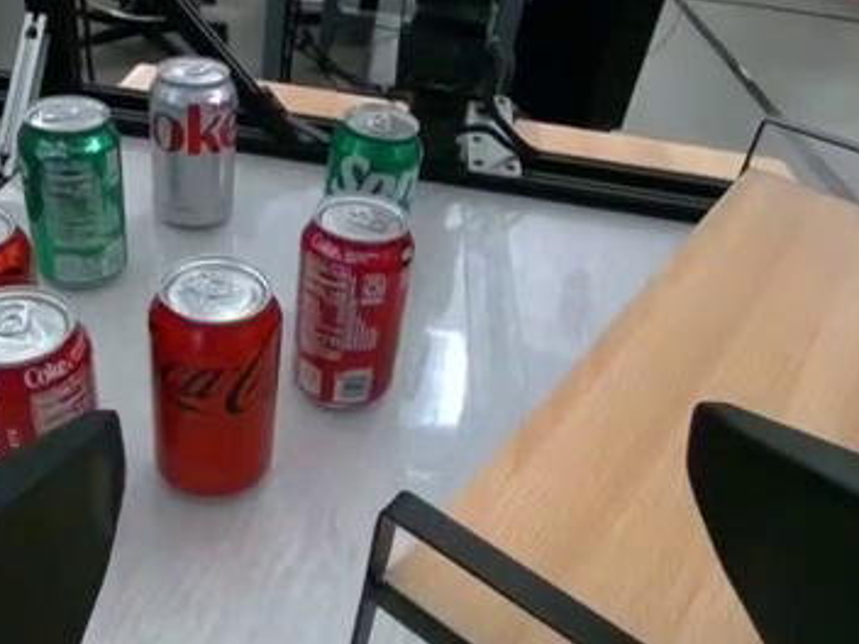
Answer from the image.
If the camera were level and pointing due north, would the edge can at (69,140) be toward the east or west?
west
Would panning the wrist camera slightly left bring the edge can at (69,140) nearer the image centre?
yes
